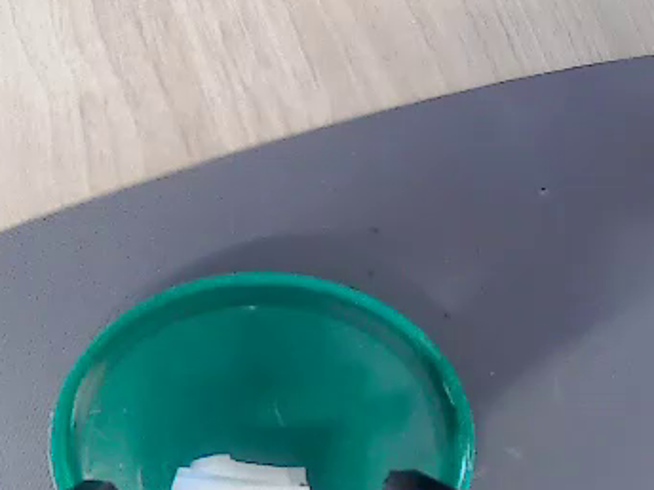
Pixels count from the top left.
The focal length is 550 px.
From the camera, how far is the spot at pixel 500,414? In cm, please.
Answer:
10.5
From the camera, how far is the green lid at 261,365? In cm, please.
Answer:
9.4
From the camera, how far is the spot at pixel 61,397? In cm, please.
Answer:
8.6
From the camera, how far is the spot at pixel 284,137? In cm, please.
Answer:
9.9
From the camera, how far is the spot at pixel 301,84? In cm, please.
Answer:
10.0
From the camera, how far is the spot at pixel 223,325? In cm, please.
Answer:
9.3
